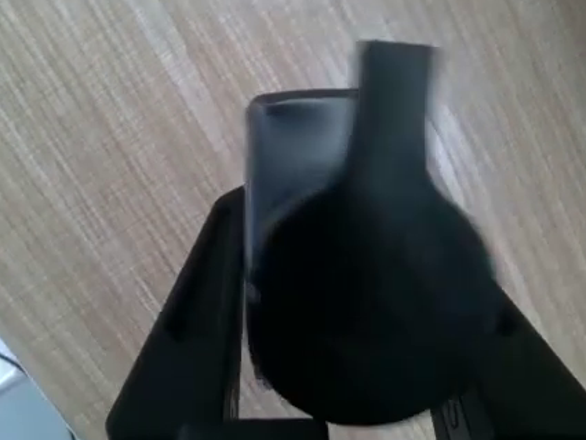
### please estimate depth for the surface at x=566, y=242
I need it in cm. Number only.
19.4

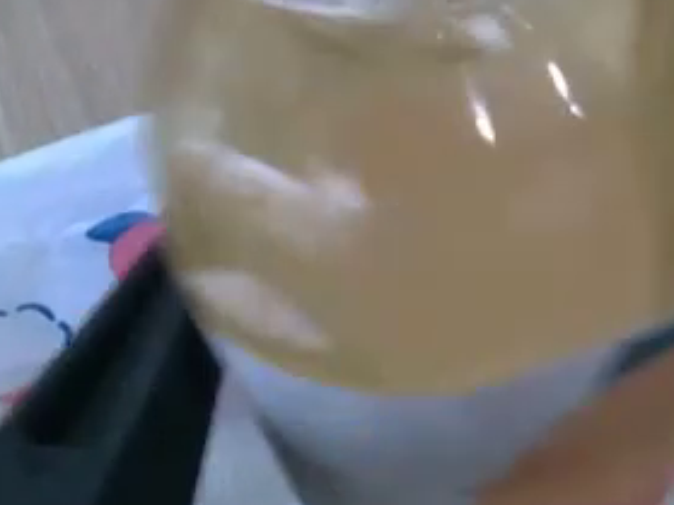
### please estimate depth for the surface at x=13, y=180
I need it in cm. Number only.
19.6

